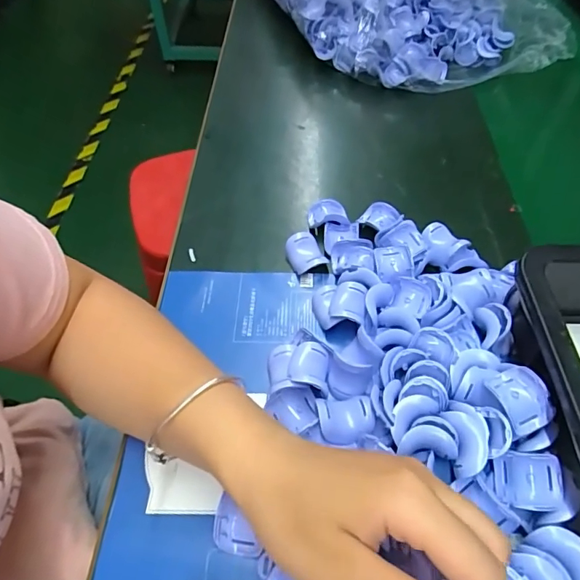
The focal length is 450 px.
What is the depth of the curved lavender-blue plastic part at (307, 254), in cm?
39.9
